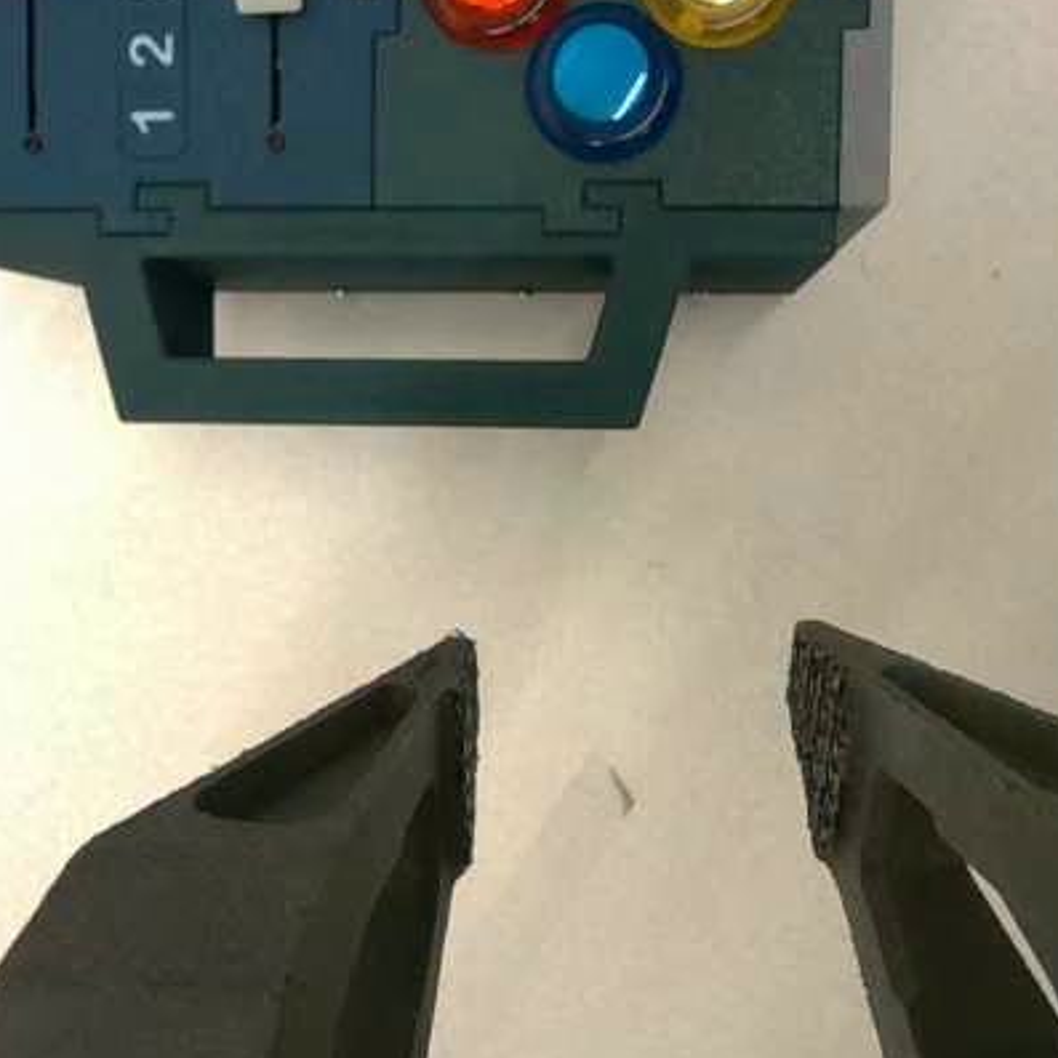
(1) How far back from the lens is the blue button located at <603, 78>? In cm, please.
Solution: 23.3 centimeters.
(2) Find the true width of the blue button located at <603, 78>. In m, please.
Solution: 0.031 meters.
